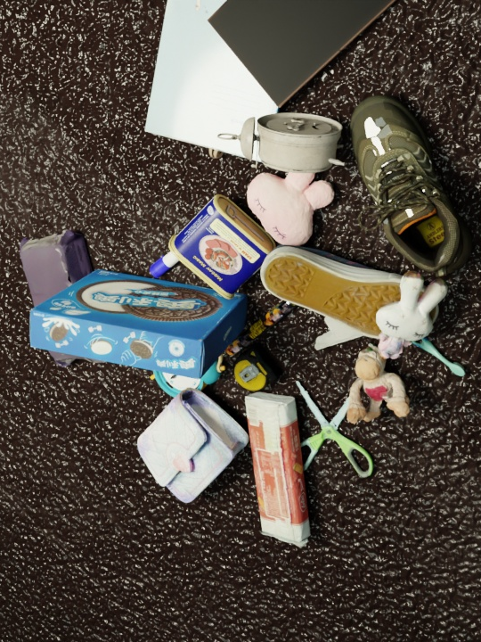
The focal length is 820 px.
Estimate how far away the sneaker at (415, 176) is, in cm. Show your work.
Edge pixels: (364, 98), (447, 276)
Real size across the line of sight ≈ 23.1 cm
Size in pixels = √((447 − 364)² + (276 − 98)²) = 196 px
Distance from the camera = focal length × real size / size in pixels = 820 × 23.1 / 196 = 96.6 cm
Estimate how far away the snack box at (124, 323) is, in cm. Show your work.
Edge pixels: (35, 305), (232, 340)
Real size across the line of sight ≈ 27.0 cm
Size in pixels = √((232 − 35)² + (340 − 305)²) = 200 px
Distance from the camera = focal length × real size / size in pixels = 820 × 27.0 / 200 = 110.7 cm
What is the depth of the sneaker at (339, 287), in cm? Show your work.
Edge pixels: (264, 261), (399, 300)
Real size across the line of sight ≈ 18.2 cm
Size in pixels = √((399 − 264)² + (300 − 261)²) = 141 px
Distance from the camera = focal length × real size / size in pixels = 820 × 18.2 / 141 = 105.8 cm
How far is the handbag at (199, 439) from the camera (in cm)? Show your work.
Edge pixels: (222, 408), (155, 481)
Real size across the line of sight ≈ 14.7 cm
Size in pixels = √((222 − 155)² + (481 − 408)²) = 99 px
Distance from the camera = focal length × real size / size in pixels = 820 × 14.7 / 99 = 121.8 cm
